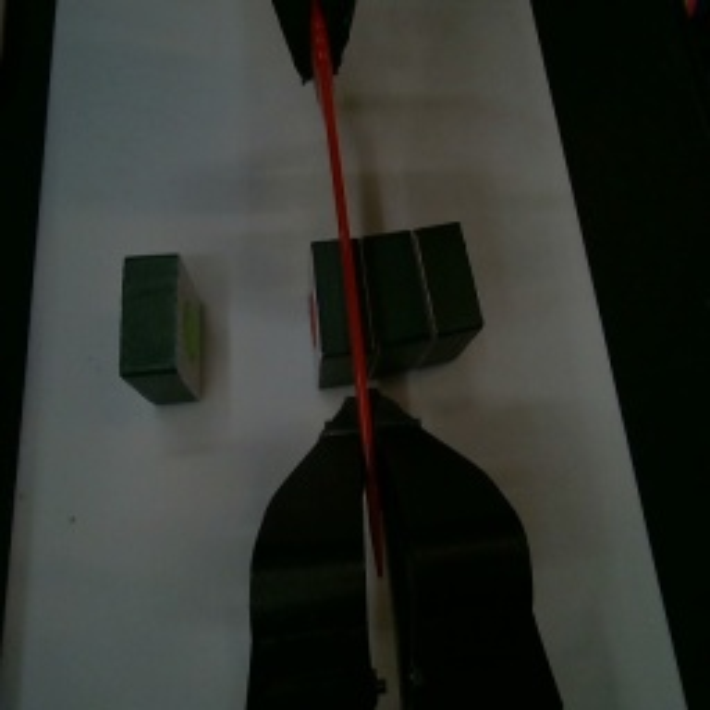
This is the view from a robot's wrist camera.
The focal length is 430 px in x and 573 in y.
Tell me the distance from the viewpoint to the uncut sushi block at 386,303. roughly 5.8 in
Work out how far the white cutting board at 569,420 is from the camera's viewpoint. roughly 7.4 in
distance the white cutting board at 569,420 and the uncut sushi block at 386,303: roughly 3.9 in
